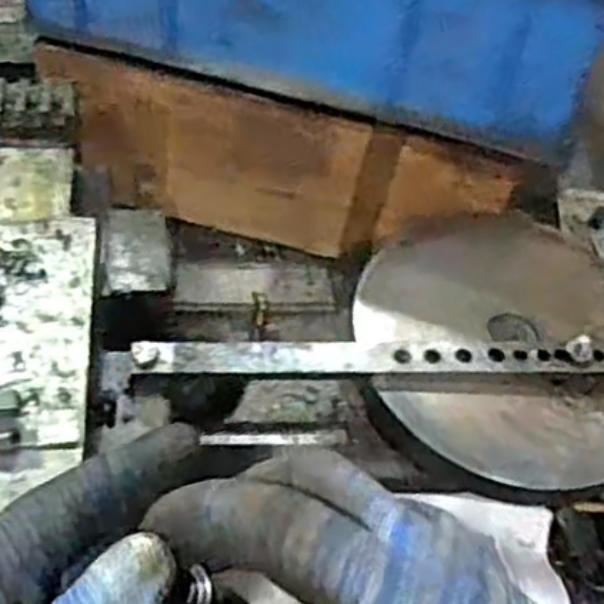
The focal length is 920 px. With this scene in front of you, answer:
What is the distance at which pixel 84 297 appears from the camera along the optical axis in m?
0.481

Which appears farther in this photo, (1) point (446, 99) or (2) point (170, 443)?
(1) point (446, 99)

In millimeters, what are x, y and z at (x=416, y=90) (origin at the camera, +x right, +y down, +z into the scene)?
(74, -137, 594)

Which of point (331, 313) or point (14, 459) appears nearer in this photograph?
point (14, 459)

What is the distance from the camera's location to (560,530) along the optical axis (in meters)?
0.620

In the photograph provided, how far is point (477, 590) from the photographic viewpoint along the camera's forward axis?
0.221 metres

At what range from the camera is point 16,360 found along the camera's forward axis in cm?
45.0

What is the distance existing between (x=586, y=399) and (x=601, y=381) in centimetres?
1.4

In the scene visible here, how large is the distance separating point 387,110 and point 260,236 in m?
0.180

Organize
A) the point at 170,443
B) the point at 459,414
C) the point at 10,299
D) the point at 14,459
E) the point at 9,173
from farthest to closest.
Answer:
1. the point at 9,173
2. the point at 459,414
3. the point at 10,299
4. the point at 14,459
5. the point at 170,443

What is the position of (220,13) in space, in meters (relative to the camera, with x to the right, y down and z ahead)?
(-0.053, -0.187, 0.585)

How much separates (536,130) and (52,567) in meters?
0.438

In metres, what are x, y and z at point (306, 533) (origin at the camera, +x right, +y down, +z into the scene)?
(0.001, 0.056, 0.228)

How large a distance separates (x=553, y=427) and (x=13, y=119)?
380mm

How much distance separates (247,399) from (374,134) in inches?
8.14

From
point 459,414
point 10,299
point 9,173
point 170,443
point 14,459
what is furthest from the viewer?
point 9,173

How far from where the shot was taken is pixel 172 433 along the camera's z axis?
28.7 cm

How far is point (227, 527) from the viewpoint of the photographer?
0.770 ft

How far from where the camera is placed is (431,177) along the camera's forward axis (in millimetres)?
655

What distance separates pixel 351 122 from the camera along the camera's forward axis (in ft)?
2.079

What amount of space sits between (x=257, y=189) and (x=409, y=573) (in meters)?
0.515

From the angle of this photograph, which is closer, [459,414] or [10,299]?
[10,299]

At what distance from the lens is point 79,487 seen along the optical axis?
268 millimetres
